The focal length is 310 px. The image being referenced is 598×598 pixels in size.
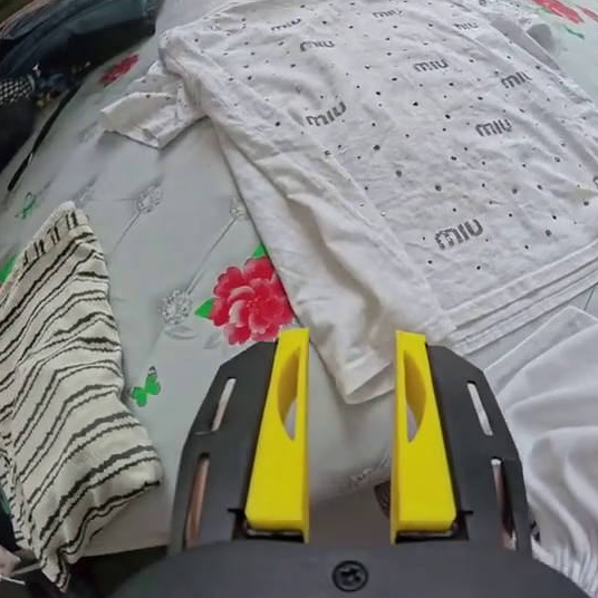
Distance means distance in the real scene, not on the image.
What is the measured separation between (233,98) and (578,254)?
427mm

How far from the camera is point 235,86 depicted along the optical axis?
1.159 feet

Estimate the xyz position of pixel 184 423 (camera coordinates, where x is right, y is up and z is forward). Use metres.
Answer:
(-0.111, -0.113, 0.275)

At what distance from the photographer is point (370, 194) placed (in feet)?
0.98

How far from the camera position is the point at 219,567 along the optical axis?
0.04 m

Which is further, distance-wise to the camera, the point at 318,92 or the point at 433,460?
the point at 318,92

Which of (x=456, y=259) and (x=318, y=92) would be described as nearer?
(x=456, y=259)

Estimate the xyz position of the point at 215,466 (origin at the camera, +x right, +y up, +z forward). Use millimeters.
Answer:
(-22, -40, 70)

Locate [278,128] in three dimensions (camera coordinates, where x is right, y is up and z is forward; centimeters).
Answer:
(-2.9, 19.0, 33.0)

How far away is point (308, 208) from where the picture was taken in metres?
0.29

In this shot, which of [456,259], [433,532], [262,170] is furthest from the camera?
[262,170]

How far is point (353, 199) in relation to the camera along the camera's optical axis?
289 mm

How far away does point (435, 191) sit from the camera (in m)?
0.29

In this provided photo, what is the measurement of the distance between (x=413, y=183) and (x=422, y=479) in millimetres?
295

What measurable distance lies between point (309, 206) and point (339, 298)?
9.3 centimetres

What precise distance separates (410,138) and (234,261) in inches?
8.92

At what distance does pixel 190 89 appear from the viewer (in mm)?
369

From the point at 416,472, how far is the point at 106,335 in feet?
1.03

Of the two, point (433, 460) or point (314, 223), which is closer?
point (433, 460)

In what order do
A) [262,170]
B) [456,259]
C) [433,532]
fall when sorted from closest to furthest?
[433,532] < [456,259] < [262,170]

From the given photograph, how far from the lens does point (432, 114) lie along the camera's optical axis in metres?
0.31

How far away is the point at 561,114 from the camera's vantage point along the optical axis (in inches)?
10.98

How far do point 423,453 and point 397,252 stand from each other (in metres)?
0.22
